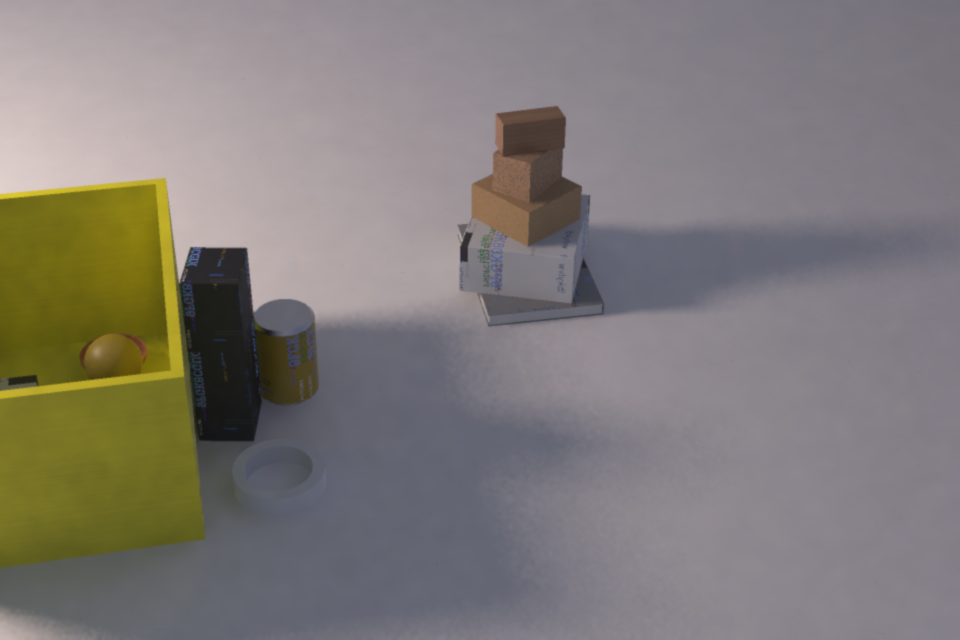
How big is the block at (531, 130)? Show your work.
Actual size ≈ 9.1 cm
Edges: (495, 135), (565, 126)
Size in the image = √((565 - 495)² + (135 - 126)²) = 71 px
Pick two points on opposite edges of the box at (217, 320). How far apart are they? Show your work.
Actual size ≈ 23.2 cm
Edges: (211, 247), (229, 440)
Size in the image = √((229 - 211)² + (440 - 247)²) = 194 px
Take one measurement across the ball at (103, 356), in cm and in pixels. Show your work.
Actual size ≈ 6.3 cm
Edges: (84, 359), (140, 352)
Size in the image = √((140 - 84)² + (359 - 352)²) = 56 px
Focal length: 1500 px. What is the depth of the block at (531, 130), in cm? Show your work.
Distance from the camera = focal length × actual size / size in the image = 1500 × 9.1 / 71 = 192.3 cm
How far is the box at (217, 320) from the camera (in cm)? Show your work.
Distance from the camera = focal length × actual size / size in the image = 1500 × 23.2 / 194 = 179.4 cm
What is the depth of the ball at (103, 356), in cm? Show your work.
Distance from the camera = focal length × actual size / size in the image = 1500 × 6.3 / 56 = 168.8 cm
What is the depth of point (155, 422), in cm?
150.7
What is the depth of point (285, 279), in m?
2.02
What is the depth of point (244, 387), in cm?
169.5
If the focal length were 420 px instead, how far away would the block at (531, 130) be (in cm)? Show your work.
Distance from the camera = focal length × actual size / size in the image = 420 × 9.1 / 71 = 53.8 cm
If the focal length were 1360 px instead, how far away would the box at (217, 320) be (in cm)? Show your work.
Distance from the camera = focal length × actual size / size in the image = 1360 × 23.2 / 194 = 162.6 cm
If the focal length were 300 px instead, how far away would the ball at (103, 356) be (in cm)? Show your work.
Distance from the camera = focal length × actual size / size in the image = 300 × 6.3 / 56 = 33.8 cm
